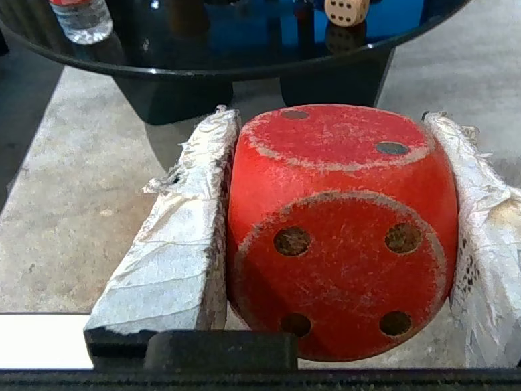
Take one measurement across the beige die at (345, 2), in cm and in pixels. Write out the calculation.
Actual size ≈ 6.1 cm
Opposite edges: (325, 2), (369, 2)
Size in pixels = 369 - 325 = 44 px
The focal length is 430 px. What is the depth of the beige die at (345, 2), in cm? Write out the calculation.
Depth = focal length * actual size / size in pixels = 430 * 6.1 / 44 = 59.6 cm
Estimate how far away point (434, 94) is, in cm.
114.5
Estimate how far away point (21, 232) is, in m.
0.92
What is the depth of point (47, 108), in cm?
120.7
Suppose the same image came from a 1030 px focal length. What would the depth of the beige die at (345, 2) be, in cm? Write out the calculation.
Depth = focal length * actual size / size in pixels = 1030 * 6.1 / 44 = 142.8 cm
